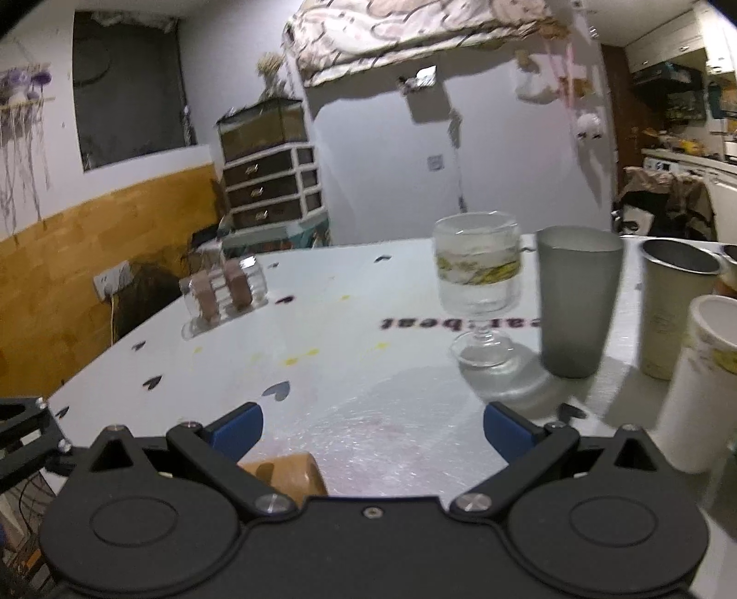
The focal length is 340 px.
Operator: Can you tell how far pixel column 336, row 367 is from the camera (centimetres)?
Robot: 33.1 centimetres
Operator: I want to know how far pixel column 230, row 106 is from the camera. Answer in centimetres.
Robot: 122.5 centimetres
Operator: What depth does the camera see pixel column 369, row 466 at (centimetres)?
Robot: 21.6 centimetres
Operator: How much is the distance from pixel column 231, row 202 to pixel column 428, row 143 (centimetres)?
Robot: 78.5 centimetres
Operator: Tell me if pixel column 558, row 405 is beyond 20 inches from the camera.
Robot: No
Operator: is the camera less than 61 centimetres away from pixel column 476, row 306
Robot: Yes
